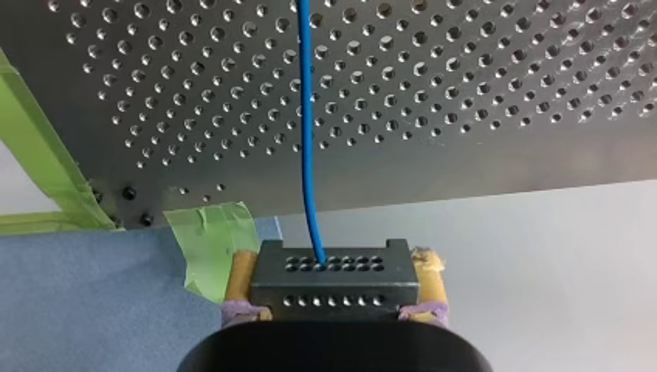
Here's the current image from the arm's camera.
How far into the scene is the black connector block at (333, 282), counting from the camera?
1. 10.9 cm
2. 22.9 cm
1. 10.9 cm

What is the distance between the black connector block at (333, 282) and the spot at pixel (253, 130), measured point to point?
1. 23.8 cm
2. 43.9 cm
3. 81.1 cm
1. 23.8 cm

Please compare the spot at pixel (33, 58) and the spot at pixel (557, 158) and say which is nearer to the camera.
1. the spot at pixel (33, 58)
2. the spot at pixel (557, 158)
1. the spot at pixel (33, 58)

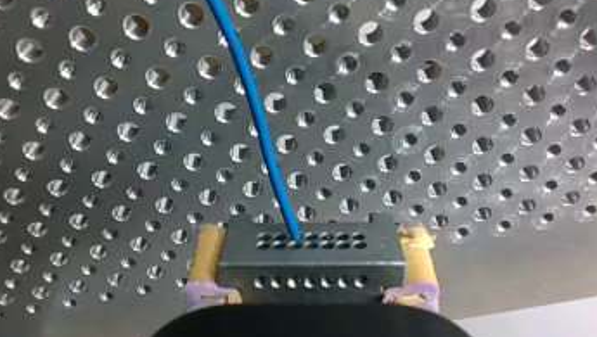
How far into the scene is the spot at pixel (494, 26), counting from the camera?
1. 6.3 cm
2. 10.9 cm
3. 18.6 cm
3. 18.6 cm

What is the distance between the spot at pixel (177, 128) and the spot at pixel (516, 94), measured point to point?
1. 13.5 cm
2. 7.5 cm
1. 13.5 cm

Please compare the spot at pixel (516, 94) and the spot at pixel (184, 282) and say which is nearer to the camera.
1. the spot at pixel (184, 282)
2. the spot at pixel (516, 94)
2. the spot at pixel (516, 94)

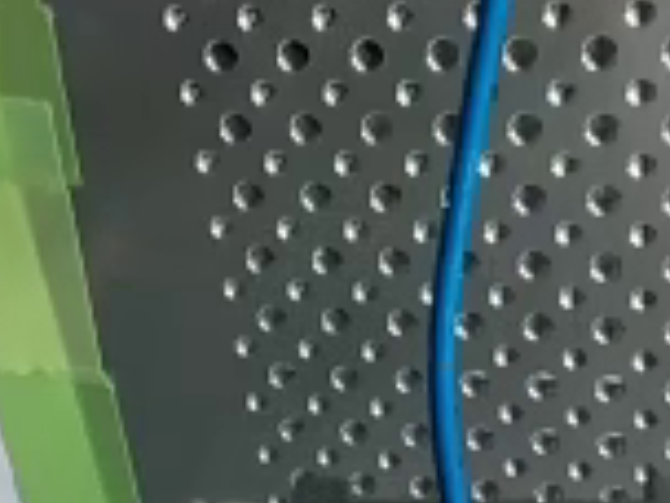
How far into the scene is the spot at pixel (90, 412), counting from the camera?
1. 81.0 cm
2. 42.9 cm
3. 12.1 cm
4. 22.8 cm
2. 42.9 cm

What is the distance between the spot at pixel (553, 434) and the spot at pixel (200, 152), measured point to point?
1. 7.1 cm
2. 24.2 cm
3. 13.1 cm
3. 13.1 cm

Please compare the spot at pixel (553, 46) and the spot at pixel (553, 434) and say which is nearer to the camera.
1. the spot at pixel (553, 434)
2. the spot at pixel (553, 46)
2. the spot at pixel (553, 46)

